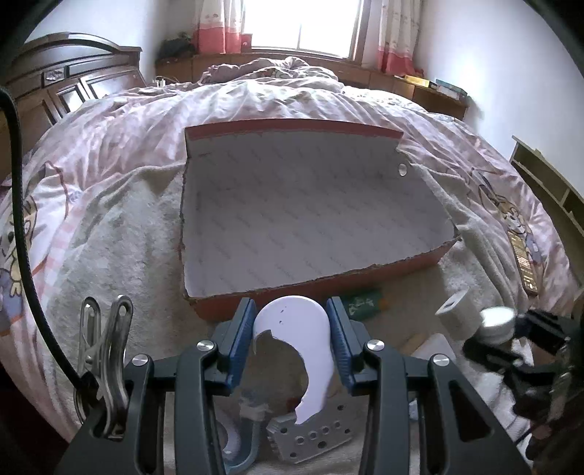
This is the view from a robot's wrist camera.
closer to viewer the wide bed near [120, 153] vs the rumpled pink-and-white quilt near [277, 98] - the wide bed
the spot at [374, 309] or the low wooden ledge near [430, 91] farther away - the low wooden ledge near [430, 91]
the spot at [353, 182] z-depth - 30 cm
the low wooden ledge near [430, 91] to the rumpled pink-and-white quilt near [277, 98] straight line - 220 cm
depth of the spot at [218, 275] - 20 cm
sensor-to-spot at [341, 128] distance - 23 cm
